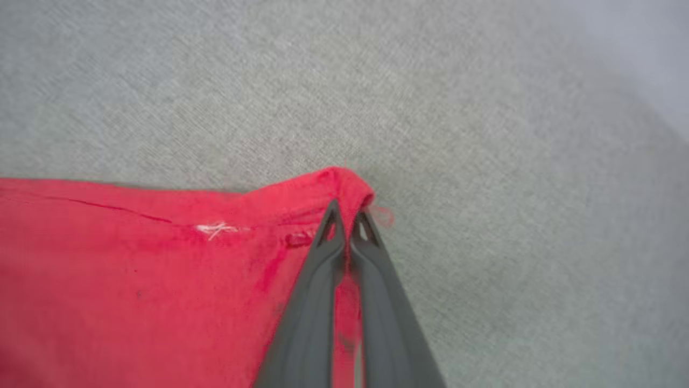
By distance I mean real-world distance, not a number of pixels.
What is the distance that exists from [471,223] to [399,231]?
0.145ft

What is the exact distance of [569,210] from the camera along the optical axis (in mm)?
164

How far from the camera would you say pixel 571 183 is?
0.166 m

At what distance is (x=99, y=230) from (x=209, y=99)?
0.085 m

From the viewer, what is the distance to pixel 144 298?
12.5 centimetres

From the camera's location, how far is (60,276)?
0.122 metres

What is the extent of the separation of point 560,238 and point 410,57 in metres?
0.147

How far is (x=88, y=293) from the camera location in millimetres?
123

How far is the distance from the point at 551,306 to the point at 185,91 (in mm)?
248

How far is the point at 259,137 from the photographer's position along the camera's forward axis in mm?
141

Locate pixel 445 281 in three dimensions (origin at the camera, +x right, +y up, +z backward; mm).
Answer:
(59, -51, -149)

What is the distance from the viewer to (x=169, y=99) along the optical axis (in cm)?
13.8

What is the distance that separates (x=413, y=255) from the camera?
0.147 m

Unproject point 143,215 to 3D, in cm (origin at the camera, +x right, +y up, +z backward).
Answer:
(-9.8, -1.2, -12.8)

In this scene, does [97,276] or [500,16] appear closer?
[97,276]

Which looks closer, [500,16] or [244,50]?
[244,50]

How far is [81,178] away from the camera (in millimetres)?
131

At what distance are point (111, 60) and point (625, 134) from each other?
0.334 meters

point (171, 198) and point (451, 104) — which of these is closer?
point (171, 198)

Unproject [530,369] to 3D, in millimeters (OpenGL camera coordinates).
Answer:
(116, -110, -155)
